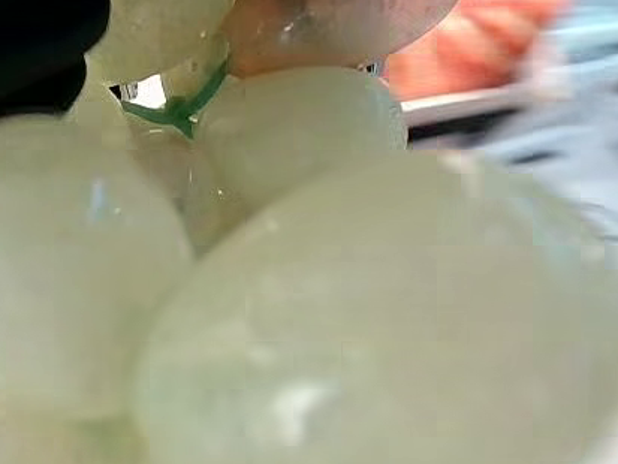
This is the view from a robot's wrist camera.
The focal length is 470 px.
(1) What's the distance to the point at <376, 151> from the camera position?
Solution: 0.070 metres
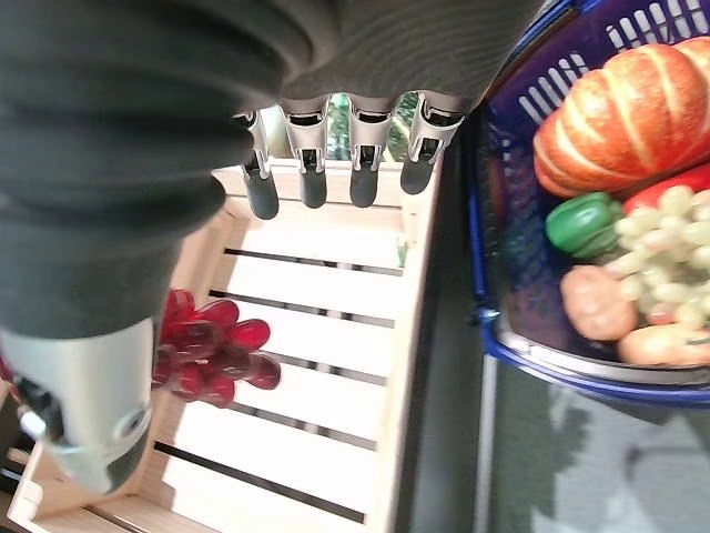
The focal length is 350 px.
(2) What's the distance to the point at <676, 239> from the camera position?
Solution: 0.350 metres
